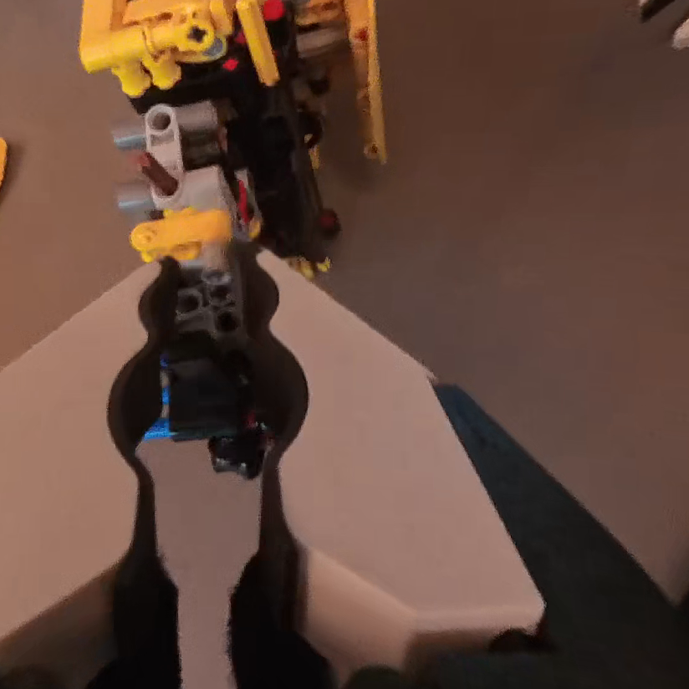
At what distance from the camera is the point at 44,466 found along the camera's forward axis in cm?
7.7

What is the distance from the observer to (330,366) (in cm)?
10.1

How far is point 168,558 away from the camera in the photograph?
0.216 metres

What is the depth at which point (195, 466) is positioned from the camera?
0.748 ft

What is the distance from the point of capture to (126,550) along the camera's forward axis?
0.069 m

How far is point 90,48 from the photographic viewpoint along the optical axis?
0.143 meters

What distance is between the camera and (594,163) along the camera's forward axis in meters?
0.256

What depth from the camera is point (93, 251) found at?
0.271 meters

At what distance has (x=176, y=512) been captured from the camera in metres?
0.222
